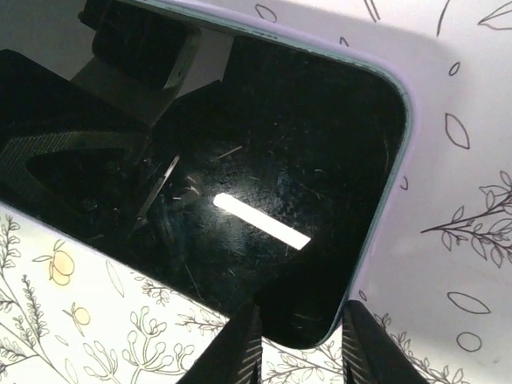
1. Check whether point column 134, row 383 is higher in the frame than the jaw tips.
No.
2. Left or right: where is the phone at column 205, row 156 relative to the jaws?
Pretty sure it's left.
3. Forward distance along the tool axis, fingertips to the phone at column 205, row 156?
The phone at column 205, row 156: 0.03 m.
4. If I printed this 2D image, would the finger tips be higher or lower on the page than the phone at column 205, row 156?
In the 2D image, the finger tips appear lower than the phone at column 205, row 156.
